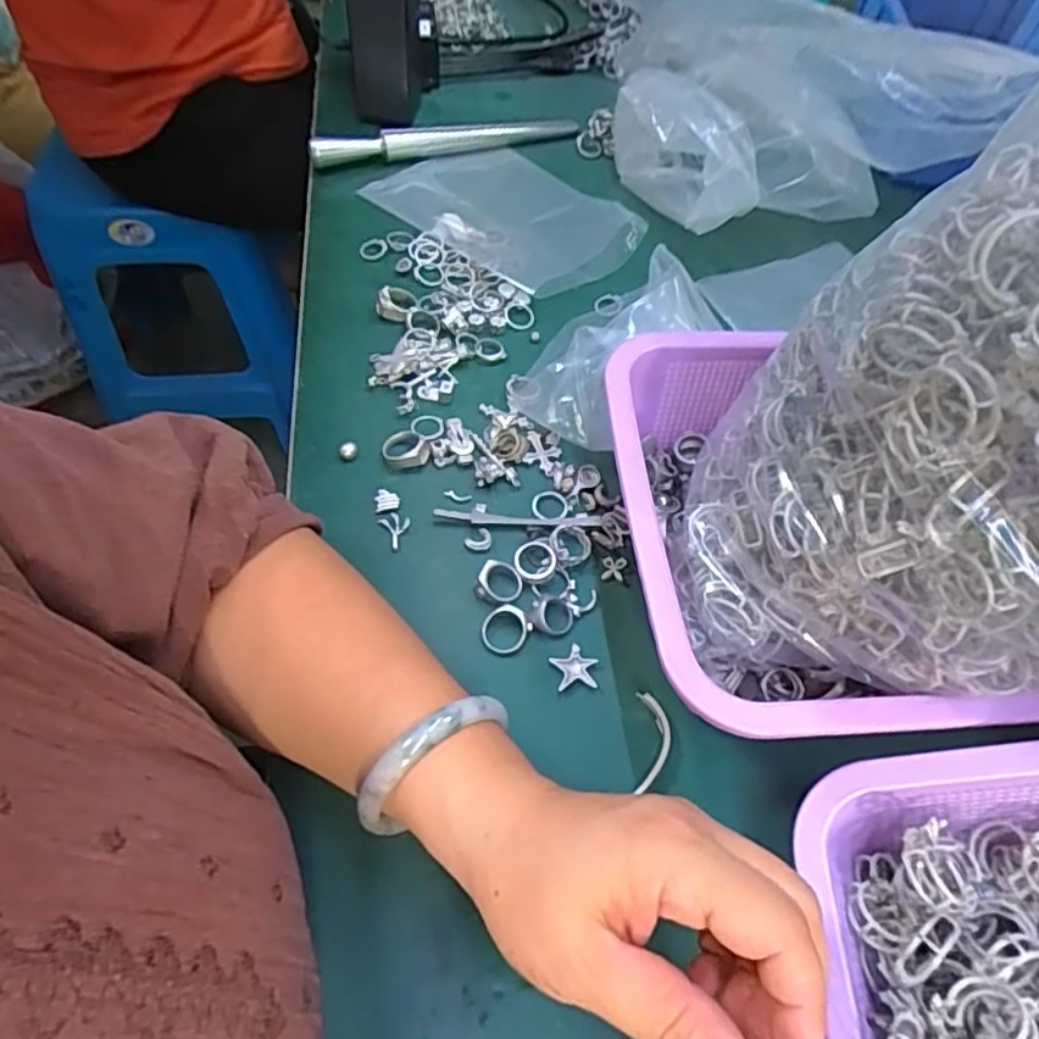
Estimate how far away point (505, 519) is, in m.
0.41
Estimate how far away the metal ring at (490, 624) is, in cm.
36.6
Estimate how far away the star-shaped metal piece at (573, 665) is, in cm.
36.1
